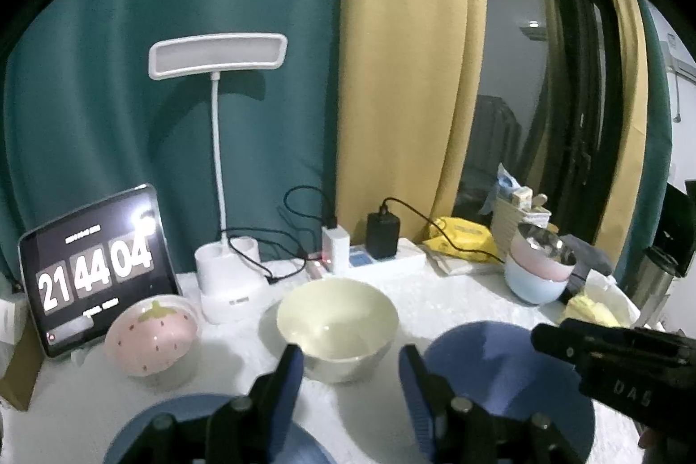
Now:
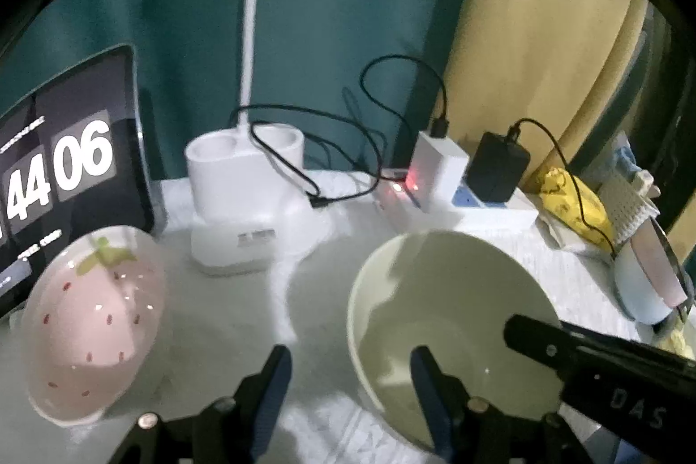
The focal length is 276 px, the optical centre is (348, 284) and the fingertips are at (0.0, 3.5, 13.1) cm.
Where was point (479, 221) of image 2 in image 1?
[377, 272]
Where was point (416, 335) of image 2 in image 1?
[336, 336]
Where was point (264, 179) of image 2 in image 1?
[239, 269]
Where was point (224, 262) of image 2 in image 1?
[221, 316]
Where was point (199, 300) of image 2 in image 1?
[211, 336]
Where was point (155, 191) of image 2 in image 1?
[176, 279]
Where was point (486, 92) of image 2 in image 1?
[363, 187]
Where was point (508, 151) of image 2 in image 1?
[380, 222]
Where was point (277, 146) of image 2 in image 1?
[243, 250]
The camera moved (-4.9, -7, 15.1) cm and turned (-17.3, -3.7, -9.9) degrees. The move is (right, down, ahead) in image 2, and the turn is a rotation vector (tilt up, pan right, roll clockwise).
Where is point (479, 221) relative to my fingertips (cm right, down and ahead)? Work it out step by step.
Same point in image 1: (377, 272)
Lens distortion: too large to triangulate
Depth ≈ 24.5 cm
Right of the camera ≈ 12.9 cm
Down from the camera ≈ -6.2 cm
Offset = (right, down, depth) − fingertips = (12.9, -6.2, 24.5) − (0.0, 3.5, 13.1) = (12.9, -9.7, 11.4) cm
Between the fingers? no
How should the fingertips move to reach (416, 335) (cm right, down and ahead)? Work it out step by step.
Same point in image 1: (336, 336)
Lens distortion: small
Corrected for the turn = (336, 336) rotated by (17.3, 3.7, 9.9) degrees = (352, 251)
Disparity in y = 251 − 335 = -84 px
Pixels from centre = 251 − 284 = -33 px
Depth = (focal length × move down − pixels from centre × move ahead) / disparity = (276 × (-7) − (-33) × 15.1) / (-84) = (-1932 − (-498.3)) / (-84) = -1433.7 / (-84) = 17.1 cm
Right of the camera ≈ 4.4 cm
Down from the camera ≈ 3.3 cm
Offset = (right, down, depth) − fingertips = (4.4, 3.3, 17.1) − (0.0, 3.5, 13.1) = (4.4, -0.2, 4.0) cm
Between the fingers? no
